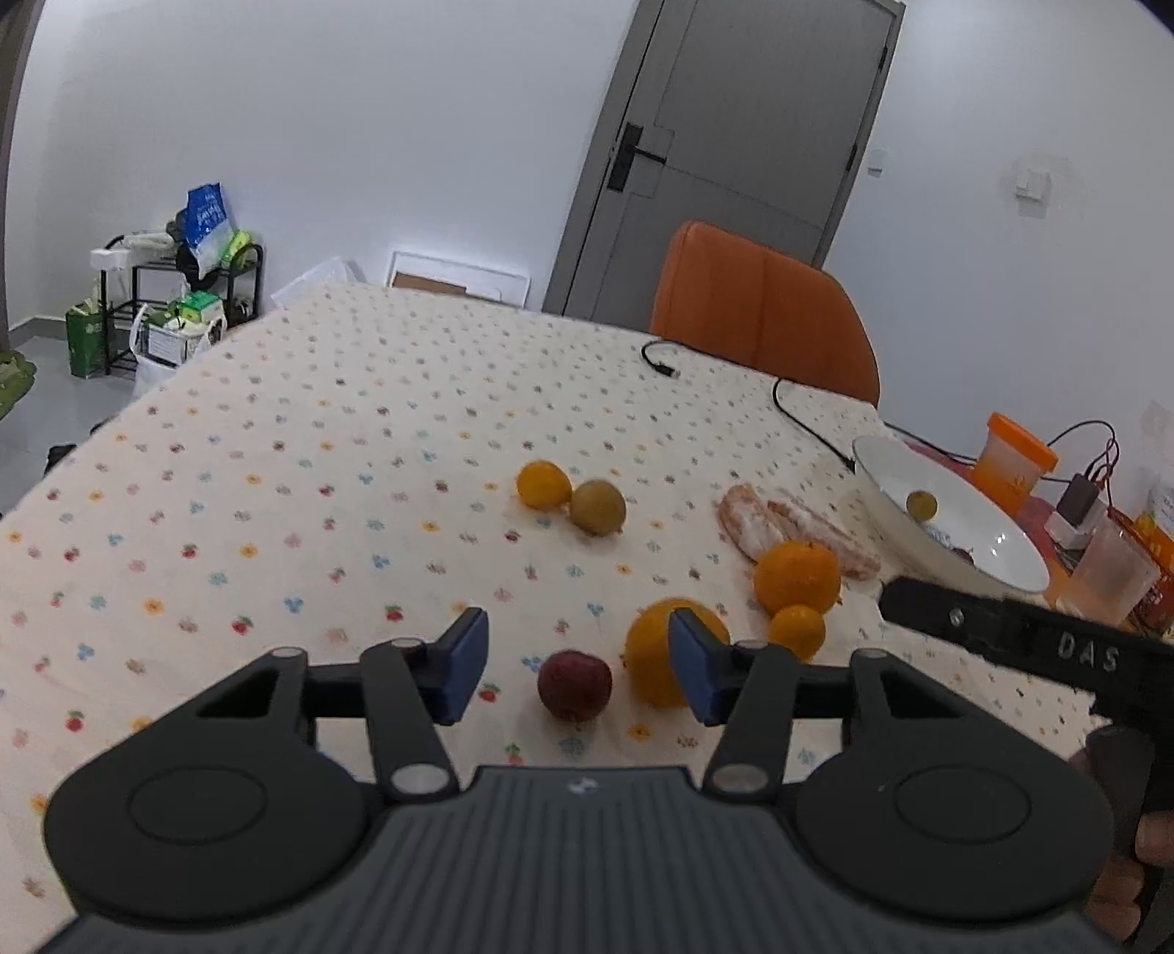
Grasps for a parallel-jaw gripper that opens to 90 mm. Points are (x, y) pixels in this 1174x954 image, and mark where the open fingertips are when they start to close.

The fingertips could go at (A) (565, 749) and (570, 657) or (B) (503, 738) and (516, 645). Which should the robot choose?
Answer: A

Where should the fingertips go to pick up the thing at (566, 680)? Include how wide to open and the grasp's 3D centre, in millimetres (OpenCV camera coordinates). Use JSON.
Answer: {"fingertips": [[564, 628], [588, 787]], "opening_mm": 67, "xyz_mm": [-2, 72, 176]}

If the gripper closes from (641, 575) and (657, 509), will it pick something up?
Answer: No

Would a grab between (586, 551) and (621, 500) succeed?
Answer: Yes

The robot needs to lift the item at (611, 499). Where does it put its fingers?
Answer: [[542, 536], [579, 478]]

